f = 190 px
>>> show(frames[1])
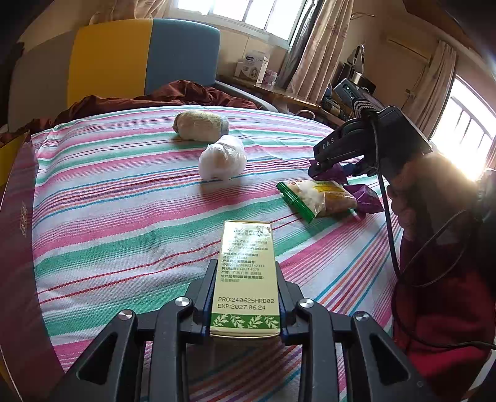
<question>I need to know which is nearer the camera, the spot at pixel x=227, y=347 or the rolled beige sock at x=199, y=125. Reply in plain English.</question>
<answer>The spot at pixel x=227, y=347 is closer to the camera.</answer>
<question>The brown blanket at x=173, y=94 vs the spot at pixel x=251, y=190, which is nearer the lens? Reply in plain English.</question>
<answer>The spot at pixel x=251, y=190 is nearer.</answer>
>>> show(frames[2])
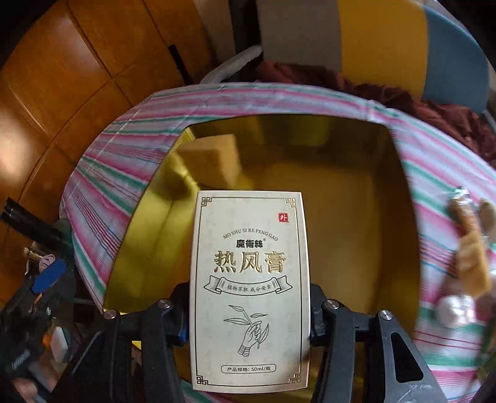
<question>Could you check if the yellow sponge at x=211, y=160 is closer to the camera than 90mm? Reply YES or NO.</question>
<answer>NO.</answer>
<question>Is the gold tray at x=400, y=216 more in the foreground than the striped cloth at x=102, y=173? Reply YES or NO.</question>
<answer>YES.</answer>
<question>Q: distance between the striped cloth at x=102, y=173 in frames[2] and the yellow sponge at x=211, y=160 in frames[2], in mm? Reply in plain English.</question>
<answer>371mm or so.</answer>
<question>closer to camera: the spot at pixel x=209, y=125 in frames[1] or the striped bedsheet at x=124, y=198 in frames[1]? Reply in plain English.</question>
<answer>The striped bedsheet at x=124, y=198 in frames[1] is closer to the camera.</answer>
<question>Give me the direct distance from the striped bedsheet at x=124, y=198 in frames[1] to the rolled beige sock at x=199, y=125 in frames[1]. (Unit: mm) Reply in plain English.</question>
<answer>Around 139mm, point to point.</answer>
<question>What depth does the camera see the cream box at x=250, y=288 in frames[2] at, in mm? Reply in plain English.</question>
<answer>Looks like 77mm.</answer>
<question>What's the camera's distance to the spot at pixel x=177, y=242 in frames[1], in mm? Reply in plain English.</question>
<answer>Roughly 128mm from the viewpoint.</answer>
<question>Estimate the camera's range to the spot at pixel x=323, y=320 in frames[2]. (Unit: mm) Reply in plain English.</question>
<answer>73mm, roughly.</answer>
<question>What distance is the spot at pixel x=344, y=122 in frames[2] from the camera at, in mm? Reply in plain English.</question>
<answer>Close to 174mm.</answer>
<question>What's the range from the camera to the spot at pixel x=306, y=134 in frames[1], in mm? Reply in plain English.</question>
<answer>Depth: 442mm.</answer>
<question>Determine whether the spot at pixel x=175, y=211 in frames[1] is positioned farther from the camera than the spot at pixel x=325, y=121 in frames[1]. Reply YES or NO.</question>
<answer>NO.</answer>
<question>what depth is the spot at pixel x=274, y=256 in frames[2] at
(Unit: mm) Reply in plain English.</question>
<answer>82mm.</answer>
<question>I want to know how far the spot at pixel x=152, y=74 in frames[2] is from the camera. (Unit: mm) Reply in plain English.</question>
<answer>Its depth is about 683mm.</answer>
